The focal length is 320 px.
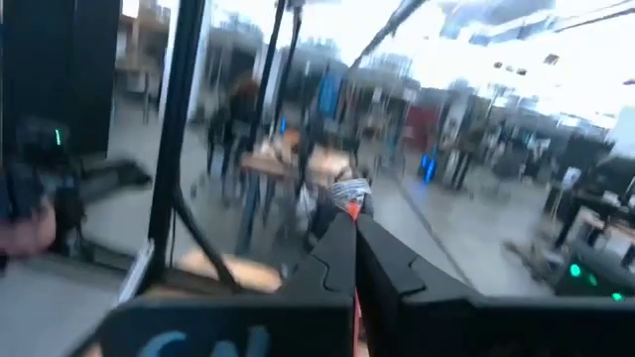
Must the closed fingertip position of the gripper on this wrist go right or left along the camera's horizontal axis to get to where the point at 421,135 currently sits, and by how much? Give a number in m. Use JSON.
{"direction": "right", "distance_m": 1.379}

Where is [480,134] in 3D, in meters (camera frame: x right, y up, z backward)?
(2.168, 0.572, -4.220)

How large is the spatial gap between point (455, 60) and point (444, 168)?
1.38 metres

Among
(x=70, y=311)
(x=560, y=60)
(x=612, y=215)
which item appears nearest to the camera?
(x=70, y=311)

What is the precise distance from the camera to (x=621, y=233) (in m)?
3.08

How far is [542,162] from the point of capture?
4.18 metres

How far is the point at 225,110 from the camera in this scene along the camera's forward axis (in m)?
3.37

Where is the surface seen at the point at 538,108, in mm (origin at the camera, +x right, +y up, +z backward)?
(2793, 870, -4006)

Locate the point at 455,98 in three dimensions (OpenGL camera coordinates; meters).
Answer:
(1.784, 1.012, -4.096)

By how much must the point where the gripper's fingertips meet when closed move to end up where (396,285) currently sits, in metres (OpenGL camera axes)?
(0.005, -0.002, 0.048)

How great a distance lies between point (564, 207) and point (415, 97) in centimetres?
212.0

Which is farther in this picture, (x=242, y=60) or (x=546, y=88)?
(x=546, y=88)

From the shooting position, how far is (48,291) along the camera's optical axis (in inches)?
25.95

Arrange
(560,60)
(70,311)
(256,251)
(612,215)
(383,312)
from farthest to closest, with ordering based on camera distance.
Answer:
1. (560,60)
2. (612,215)
3. (256,251)
4. (70,311)
5. (383,312)

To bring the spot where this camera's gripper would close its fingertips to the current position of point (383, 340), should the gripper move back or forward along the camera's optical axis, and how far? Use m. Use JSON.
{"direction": "back", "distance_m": 0.041}

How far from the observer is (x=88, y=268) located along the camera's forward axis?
74.9cm

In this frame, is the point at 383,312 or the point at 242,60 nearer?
the point at 383,312

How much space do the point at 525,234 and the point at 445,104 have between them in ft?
6.35

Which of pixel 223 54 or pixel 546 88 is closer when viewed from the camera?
pixel 223 54

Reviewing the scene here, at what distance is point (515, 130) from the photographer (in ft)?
13.61

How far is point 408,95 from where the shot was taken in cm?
408.9

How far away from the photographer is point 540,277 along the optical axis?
3279 millimetres

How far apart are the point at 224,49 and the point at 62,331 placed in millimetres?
3242

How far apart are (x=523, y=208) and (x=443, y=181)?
1094 millimetres

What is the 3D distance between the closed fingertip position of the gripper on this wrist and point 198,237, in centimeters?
76.7

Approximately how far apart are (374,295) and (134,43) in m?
4.65

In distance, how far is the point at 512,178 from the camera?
4.30 m
